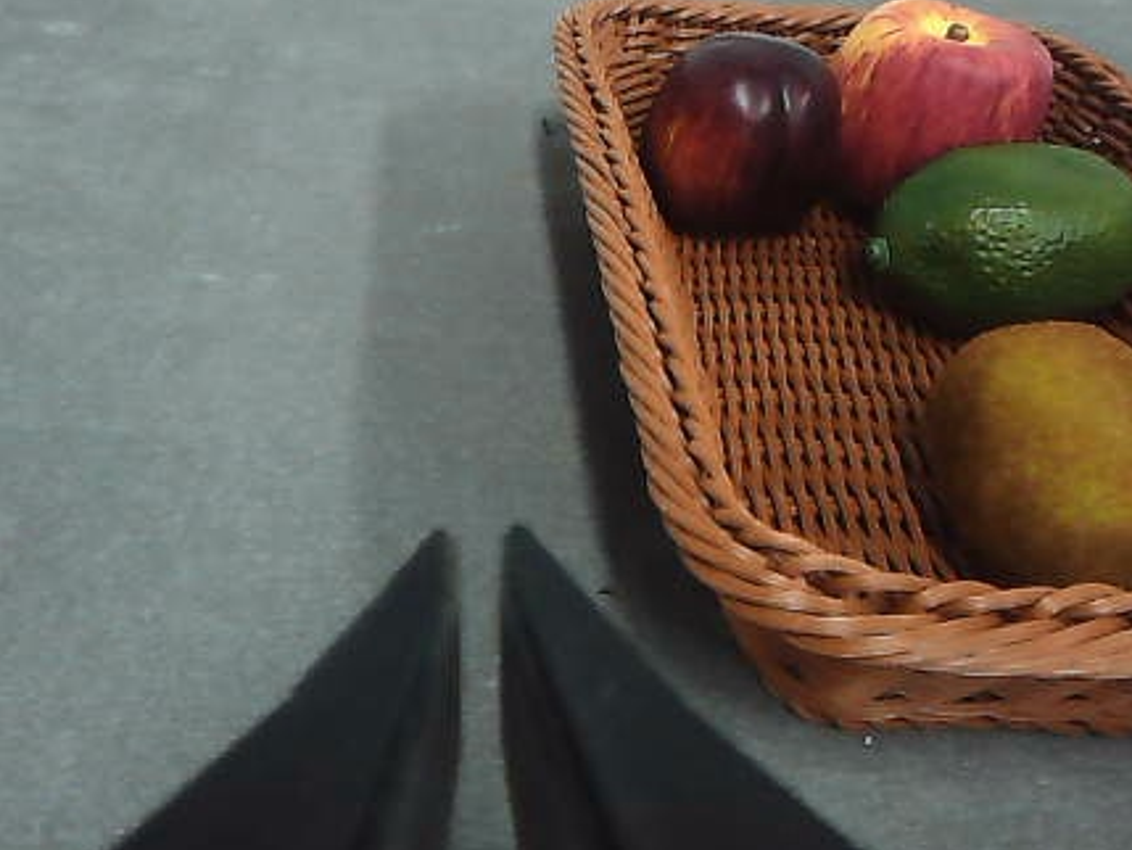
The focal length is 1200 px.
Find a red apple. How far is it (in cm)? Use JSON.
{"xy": [938, 85], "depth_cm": 37.0}
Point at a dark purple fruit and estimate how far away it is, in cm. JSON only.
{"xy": [745, 128], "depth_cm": 36.7}
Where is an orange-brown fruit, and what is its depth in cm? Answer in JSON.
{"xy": [1075, 457], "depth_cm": 24.8}
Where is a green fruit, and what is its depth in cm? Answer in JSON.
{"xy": [1014, 236], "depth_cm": 33.1}
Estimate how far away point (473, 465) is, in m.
0.304
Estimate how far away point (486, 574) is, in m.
0.273
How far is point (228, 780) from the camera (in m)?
0.079
